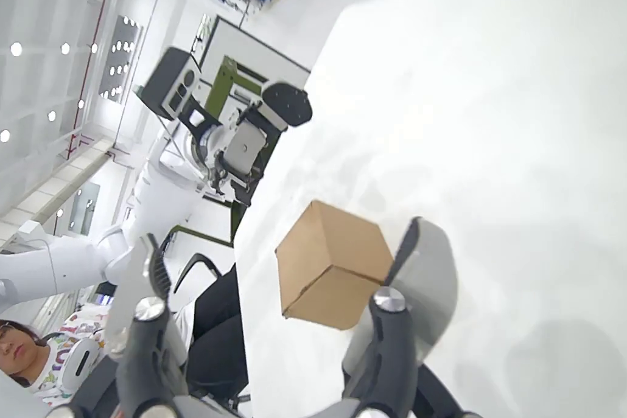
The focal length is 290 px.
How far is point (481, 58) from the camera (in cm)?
24.1
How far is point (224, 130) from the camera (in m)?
0.356
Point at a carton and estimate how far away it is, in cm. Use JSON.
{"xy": [333, 268], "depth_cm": 22.3}
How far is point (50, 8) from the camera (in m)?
3.865
